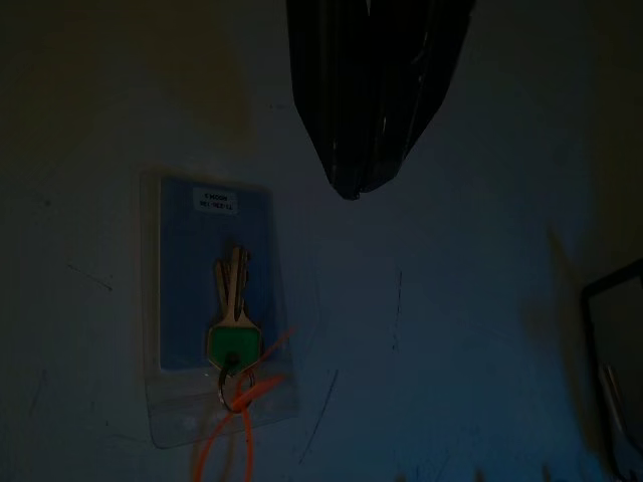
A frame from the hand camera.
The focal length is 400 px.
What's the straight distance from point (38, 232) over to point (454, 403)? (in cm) Roughly 20.7 cm.
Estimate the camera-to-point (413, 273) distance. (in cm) The camera is 22.4 cm from point (413, 273).
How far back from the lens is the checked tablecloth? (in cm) No checked tablecloth in view, so I can't say.
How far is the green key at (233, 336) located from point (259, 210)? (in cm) Roughly 6.0 cm.
